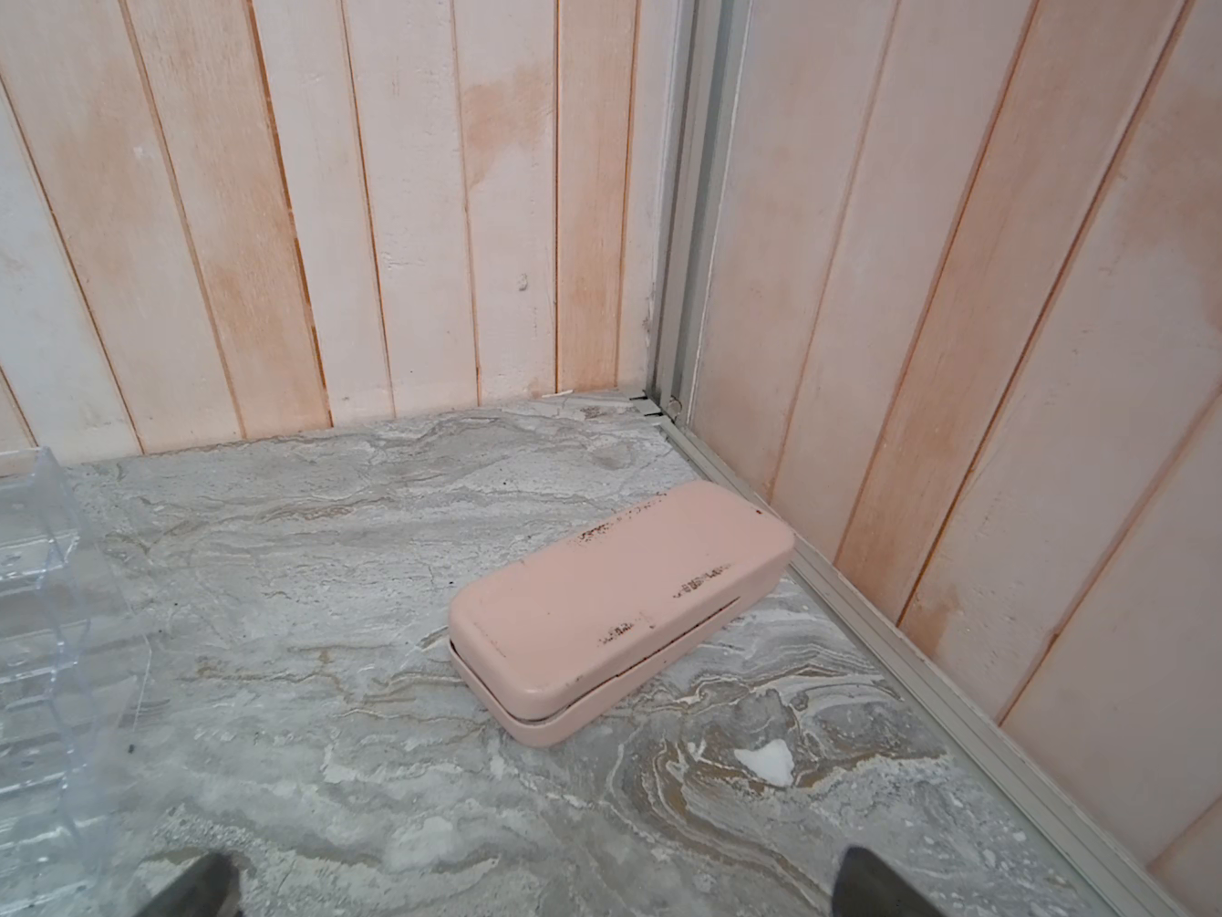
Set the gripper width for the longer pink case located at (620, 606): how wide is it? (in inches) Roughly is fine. About 3 in across.
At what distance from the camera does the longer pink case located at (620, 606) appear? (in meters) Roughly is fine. 0.27 m or so.
